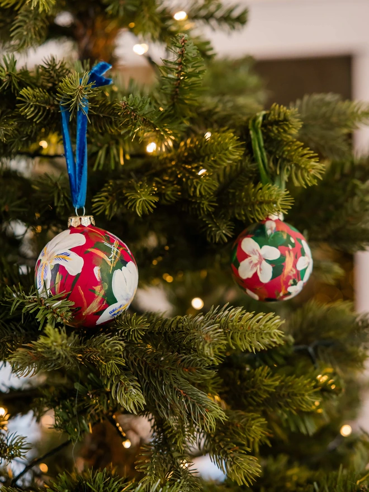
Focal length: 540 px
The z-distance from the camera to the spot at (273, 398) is 492 mm.
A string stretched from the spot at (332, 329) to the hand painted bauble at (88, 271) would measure 301 mm.
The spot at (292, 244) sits 482 mm from the camera.
